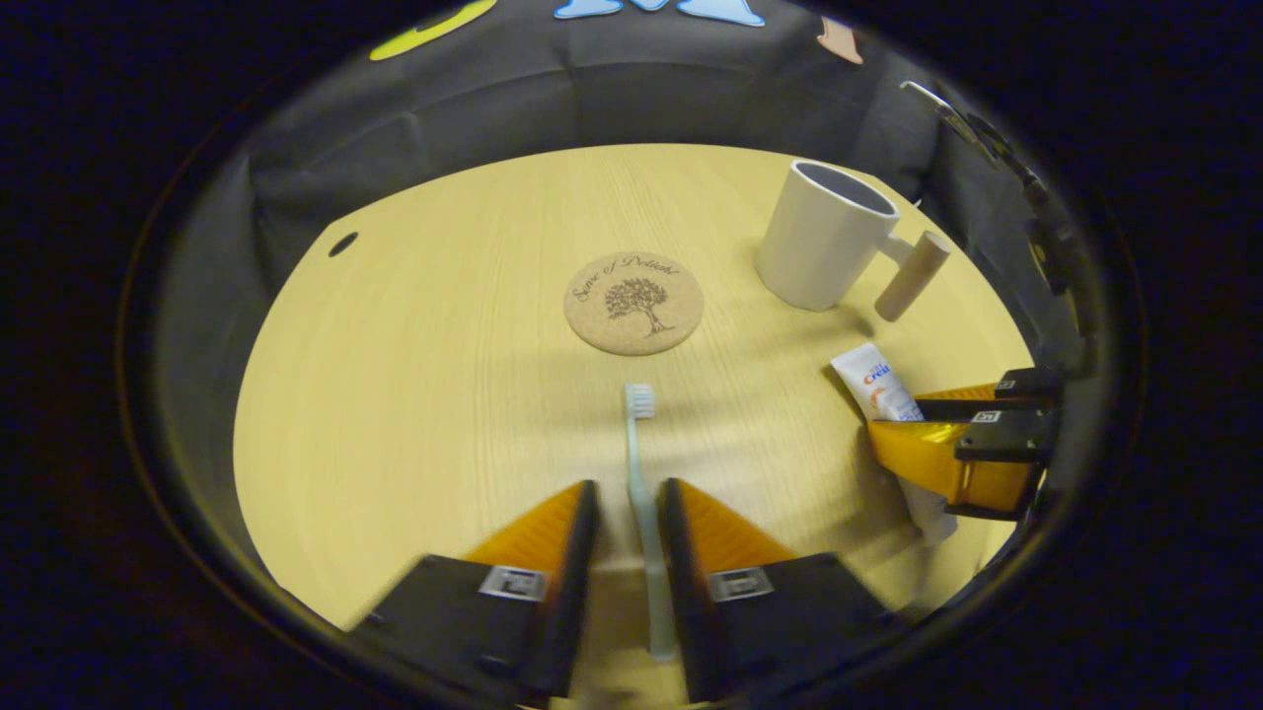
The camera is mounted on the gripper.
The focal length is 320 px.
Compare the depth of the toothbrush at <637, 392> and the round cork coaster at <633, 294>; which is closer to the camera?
toothbrush
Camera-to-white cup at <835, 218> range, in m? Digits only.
0.150
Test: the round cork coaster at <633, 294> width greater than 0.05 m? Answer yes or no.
yes
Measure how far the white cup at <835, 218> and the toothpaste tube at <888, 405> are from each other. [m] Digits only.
0.144
